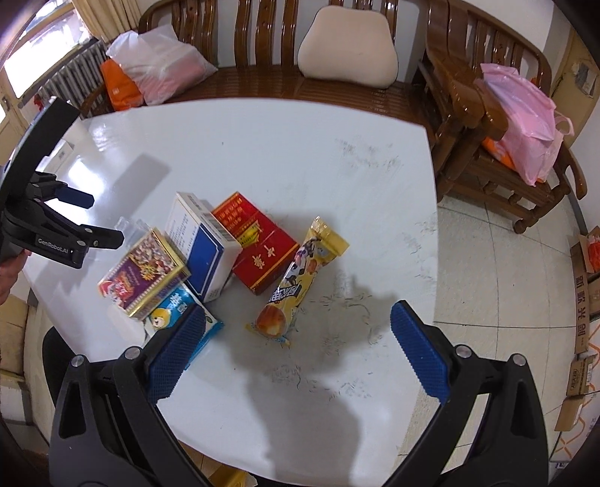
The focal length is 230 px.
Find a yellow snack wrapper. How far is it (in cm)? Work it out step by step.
Location: (321, 245)
Edge pixels: (267, 337), (332, 230)
Span in pixels = √((332 - 267)² + (337 - 230)²) = 125 px
Actual span ≈ 9.7 cm
Distance from the camera = focal length × actual span / span in pixels = 230 × 9.7 / 125 = 17.8 cm
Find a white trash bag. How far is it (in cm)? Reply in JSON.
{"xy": [163, 66], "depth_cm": 64.2}
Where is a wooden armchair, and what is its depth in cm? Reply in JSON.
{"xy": [469, 171], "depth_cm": 63.4}
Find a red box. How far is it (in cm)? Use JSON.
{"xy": [269, 249], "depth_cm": 19.3}
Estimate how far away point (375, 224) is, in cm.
22.7
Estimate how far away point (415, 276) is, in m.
0.200
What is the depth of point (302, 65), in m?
0.763
